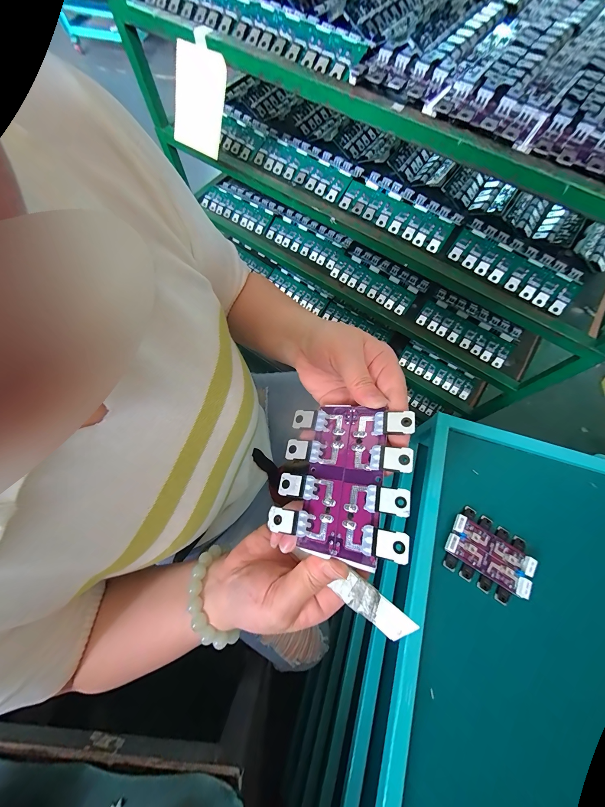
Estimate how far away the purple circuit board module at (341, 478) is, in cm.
18.8
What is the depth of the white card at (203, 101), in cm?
39.4
